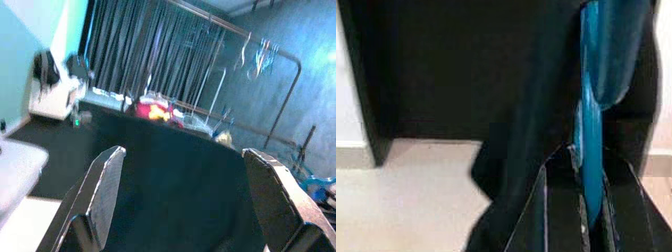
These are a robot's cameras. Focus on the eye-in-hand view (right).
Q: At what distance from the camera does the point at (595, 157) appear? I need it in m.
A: 0.076 meters
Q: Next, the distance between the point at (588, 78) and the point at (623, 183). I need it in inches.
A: 0.9 inches
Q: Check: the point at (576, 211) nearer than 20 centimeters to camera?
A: yes
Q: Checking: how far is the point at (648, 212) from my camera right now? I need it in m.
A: 0.077 meters
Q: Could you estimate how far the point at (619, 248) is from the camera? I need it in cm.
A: 7.0 centimeters
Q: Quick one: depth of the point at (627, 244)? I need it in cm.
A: 7.1 centimeters
